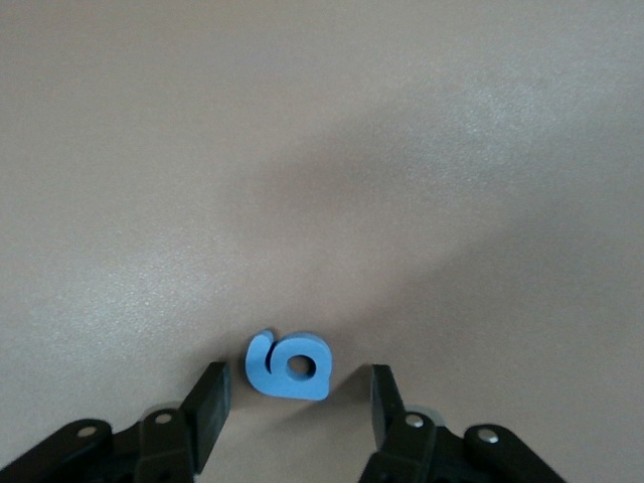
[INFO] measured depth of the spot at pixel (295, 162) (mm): 155
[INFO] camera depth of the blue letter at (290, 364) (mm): 156
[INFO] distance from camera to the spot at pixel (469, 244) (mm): 157
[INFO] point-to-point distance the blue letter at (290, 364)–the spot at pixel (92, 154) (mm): 114
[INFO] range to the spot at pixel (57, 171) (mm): 152
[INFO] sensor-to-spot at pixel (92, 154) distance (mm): 152
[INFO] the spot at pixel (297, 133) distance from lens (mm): 154
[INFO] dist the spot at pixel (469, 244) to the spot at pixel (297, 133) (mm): 82
